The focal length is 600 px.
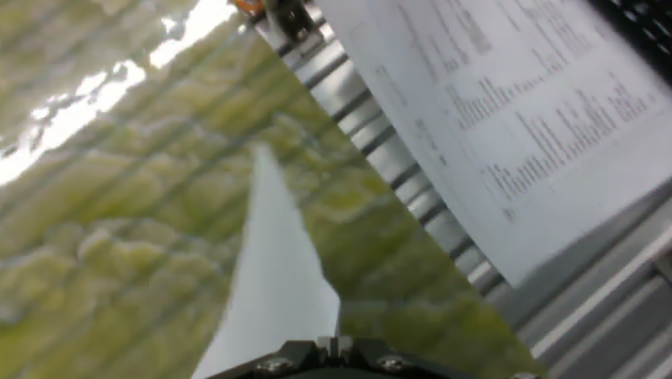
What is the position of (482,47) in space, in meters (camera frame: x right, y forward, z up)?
(0.129, 0.530, 0.126)

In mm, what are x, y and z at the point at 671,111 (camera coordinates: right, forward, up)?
(293, 524, 68)

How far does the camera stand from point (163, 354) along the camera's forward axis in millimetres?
500

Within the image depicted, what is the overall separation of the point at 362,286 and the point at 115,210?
0.719 ft

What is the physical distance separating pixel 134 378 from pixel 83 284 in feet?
0.289

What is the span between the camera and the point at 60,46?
1.768 feet

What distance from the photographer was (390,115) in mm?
480

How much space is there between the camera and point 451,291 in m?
0.504

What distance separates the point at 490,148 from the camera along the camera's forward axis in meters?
0.517

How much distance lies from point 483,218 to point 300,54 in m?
0.215

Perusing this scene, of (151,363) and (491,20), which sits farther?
(491,20)

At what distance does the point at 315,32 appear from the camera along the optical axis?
1.746ft

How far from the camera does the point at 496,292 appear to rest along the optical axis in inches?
19.87

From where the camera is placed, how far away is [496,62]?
1.737ft

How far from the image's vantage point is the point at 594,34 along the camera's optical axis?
0.534m

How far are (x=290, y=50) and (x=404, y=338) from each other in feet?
0.881

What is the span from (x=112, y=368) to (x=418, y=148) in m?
0.308

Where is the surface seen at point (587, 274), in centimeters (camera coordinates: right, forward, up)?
(21.2, 50.6, -7.1)

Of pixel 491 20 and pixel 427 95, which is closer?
pixel 427 95

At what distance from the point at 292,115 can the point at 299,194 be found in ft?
0.230
